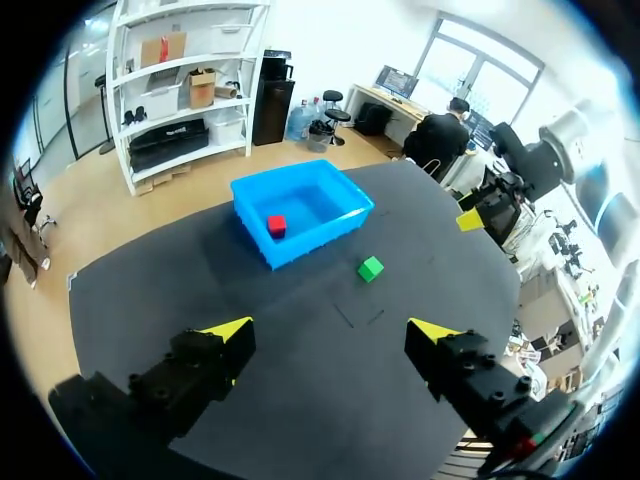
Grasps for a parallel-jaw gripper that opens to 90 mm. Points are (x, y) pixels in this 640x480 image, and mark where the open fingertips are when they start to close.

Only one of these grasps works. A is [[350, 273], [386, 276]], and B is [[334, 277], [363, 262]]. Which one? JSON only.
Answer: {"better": "A", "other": "finger_hits_object"}

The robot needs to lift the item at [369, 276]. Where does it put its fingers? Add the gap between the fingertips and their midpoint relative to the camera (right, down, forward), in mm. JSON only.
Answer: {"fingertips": [[363, 253], [377, 292]], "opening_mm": 83, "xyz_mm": [75, 50, 380]}

